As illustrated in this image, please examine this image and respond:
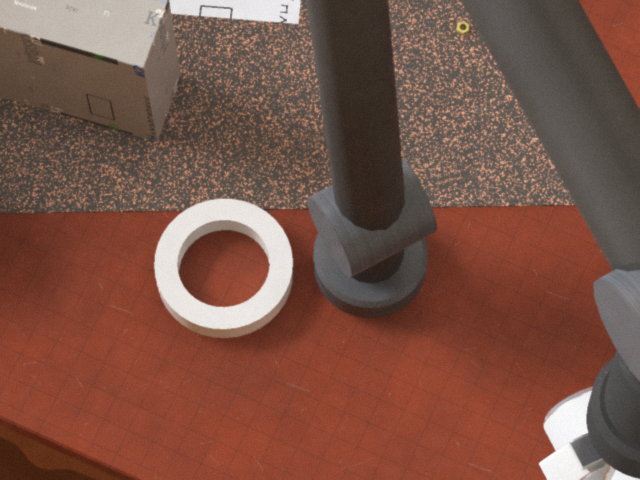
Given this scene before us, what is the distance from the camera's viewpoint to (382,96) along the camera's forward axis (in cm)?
168.7

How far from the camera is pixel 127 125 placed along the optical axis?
79.76 inches

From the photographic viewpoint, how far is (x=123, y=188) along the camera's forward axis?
6.650ft

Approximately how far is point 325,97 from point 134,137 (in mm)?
384

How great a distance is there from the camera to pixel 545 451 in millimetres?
1948

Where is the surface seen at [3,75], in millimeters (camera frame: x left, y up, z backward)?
(262, 136, -2007)

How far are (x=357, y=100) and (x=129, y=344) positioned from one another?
0.399 meters

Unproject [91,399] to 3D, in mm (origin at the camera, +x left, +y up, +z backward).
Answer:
(186, -130, -1965)

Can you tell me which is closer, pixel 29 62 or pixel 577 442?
pixel 577 442

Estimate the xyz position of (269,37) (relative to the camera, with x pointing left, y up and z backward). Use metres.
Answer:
(0.043, 0.173, -2.074)

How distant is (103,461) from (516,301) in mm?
362

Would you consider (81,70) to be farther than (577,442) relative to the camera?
Yes

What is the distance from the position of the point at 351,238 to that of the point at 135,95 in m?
0.234

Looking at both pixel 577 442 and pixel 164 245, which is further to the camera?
pixel 164 245

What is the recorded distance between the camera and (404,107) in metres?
2.050

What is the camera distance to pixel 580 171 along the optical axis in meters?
1.271

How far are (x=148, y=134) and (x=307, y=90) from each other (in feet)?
0.463

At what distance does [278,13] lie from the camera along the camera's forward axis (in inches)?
81.94

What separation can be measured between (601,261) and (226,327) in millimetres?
316

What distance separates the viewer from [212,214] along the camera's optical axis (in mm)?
1993

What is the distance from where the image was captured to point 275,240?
78.13 inches
